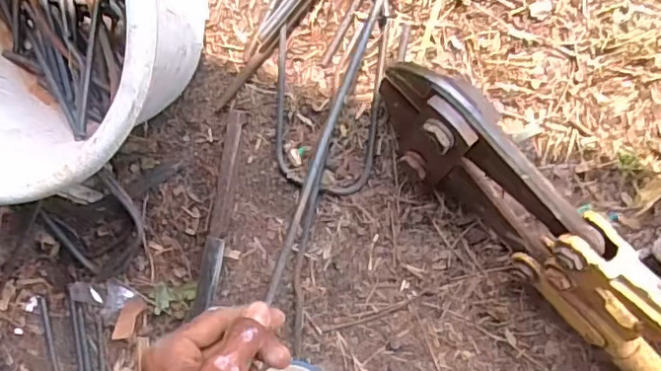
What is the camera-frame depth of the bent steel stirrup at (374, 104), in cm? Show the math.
Opposite edges: (355, 35), (342, 195)
True span across the view ≈ 14.5 cm
Span in pixels = √((355 − 342)² + (195 − 35)²) = 161 px
Focal length ≈ 590 px
Distance = focal length × true span ÷ span in pixels = 590 × 14.5 ÷ 161 = 53.1 cm
